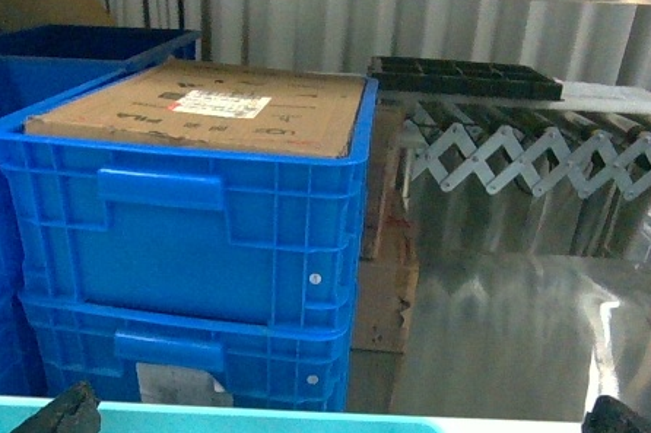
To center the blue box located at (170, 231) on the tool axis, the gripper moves 4.5 inches to the left and 5.8 inches down.
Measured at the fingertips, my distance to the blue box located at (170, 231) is 16.2 inches.
